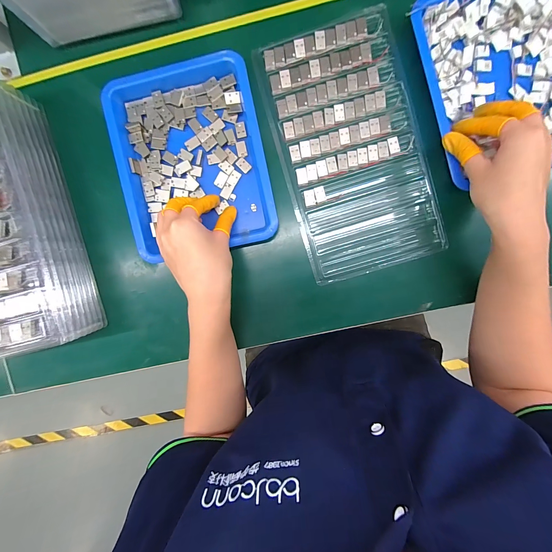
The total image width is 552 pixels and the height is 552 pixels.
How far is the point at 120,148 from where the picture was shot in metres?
0.312

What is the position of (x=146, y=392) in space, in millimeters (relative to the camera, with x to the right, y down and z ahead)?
(-957, 858, 1953)

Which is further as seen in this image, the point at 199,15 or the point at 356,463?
the point at 199,15

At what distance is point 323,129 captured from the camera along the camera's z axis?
0.318m

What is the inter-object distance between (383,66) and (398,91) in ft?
0.109

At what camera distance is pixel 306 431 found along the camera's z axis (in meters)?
0.217

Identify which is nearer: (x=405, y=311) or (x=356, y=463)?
(x=356, y=463)

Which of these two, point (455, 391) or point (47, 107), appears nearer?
point (455, 391)

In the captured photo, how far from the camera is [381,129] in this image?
1.030 ft

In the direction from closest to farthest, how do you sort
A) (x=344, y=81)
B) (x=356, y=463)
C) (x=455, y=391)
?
(x=356, y=463), (x=455, y=391), (x=344, y=81)

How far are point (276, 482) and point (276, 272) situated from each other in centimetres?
21.6

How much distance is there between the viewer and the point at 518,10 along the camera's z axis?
0.961 feet

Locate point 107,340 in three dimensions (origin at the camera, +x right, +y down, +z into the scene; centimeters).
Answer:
(-22.9, 8.8, 36.0)

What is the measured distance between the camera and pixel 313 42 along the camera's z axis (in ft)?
1.013

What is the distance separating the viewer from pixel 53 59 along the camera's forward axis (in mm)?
330

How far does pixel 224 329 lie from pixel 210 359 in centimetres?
3.9

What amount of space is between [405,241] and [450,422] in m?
0.201

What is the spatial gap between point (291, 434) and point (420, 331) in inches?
15.79

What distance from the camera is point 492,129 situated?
264mm

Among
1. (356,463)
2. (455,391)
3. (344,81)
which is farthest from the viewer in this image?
(344,81)

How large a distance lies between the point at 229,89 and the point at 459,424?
1.313ft

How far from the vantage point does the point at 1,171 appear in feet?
0.897

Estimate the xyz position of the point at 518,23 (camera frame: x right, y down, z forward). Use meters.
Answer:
(0.270, -0.282, 0.295)
